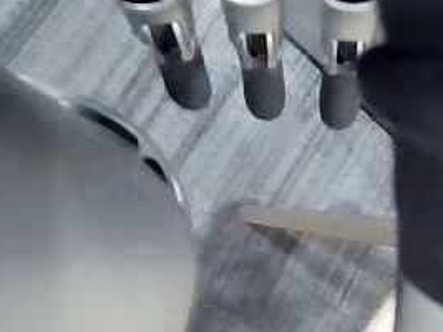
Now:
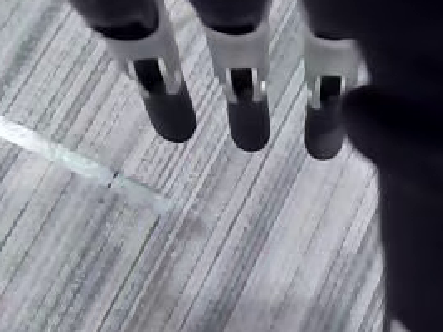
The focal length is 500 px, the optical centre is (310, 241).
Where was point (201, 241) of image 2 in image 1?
out of view
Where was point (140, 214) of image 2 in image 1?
out of view
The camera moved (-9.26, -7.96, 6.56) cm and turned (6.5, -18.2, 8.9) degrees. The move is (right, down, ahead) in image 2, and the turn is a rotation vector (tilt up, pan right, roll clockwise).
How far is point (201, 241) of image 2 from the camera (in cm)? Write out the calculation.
In image 1: out of view, so can't triangulate
Estimated depth ≈ 51.8 cm
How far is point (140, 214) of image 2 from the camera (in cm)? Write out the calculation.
In image 1: out of view, so can't triangulate
Estimated depth ≈ 51.3 cm
